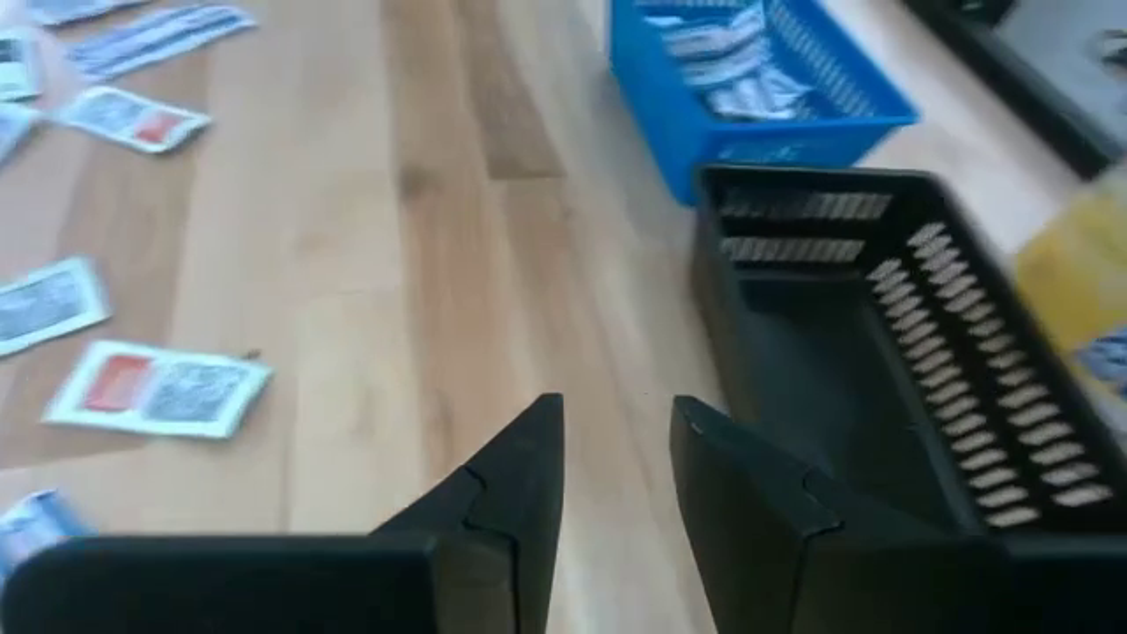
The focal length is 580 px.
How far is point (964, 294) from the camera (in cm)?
21.6
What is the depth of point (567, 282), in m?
0.246
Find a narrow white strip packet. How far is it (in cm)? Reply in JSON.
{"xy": [131, 120], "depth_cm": 26.5}
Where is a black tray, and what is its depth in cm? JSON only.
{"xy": [893, 372], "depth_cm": 24.0}
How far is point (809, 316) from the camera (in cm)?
25.2
